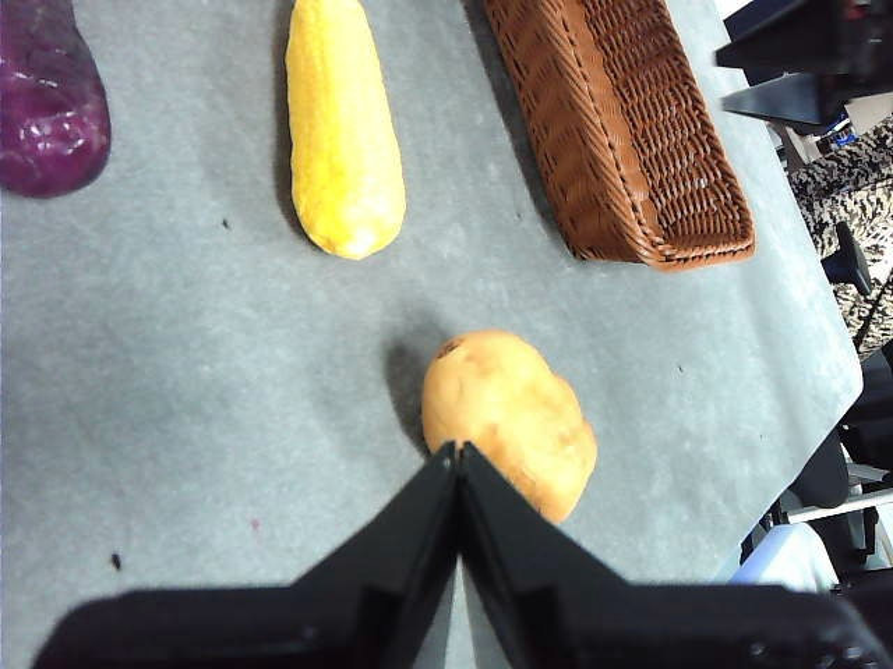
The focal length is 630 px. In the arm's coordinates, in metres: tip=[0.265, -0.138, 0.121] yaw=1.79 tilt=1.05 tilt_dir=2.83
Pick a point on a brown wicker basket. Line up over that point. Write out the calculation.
Brown wicker basket: at (631, 195)
Where the gripper would land: (234, 541)
Error right in the picture ≈ 0.150 m
Error up in the picture ≈ 0.178 m
Picture right, in the arm's axes = (cos(yaw), sin(yaw)) = (cos(1.79), sin(1.79)) = (-0.217, 0.976)
Picture up, in the arm's axes = (-sin(yaw), cos(yaw)) = (-0.976, -0.217)
Move = error right × picture right + error up × picture up = 0.150 × (-0.217, 0.976) + 0.178 × (-0.976, -0.217) = (-0.206, 0.108) m
Goal = tip + move = (0.265, -0.138) + (-0.206, 0.108) = (0.059, -0.030) m
Distance to move = √((-0.206)² + 0.108²) = 0.233 m
Lined up before the move (within 0.02 m)? 0.233 ≥ 0.02, so no
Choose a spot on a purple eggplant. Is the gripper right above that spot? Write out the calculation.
Purple eggplant: at (53, 110)
Where the gripper would land: (234, 541)
Error right in the picture ≈ -0.086 m
Error up in the picture ≈ 0.098 m
Picture right, in the arm's axes = (cos(yaw), sin(yaw)) = (cos(1.79), sin(1.79)) = (-0.217, 0.976)
Picture up, in the arm's axes = (-sin(yaw), cos(yaw)) = (-0.976, -0.217)
Move = error right × picture right + error up × picture up = -0.086 × (-0.217, 0.976) + 0.098 × (-0.976, -0.217) = (-0.077, -0.105) m
Goal = tip + move = (0.265, -0.138) + (-0.077, -0.105) = (0.188, -0.243) m
Distance to move = √((-0.077)² + (-0.105)²) = 0.130 m
Lined up (within 0.02 m)? 0.130 ≥ 0.02, so no
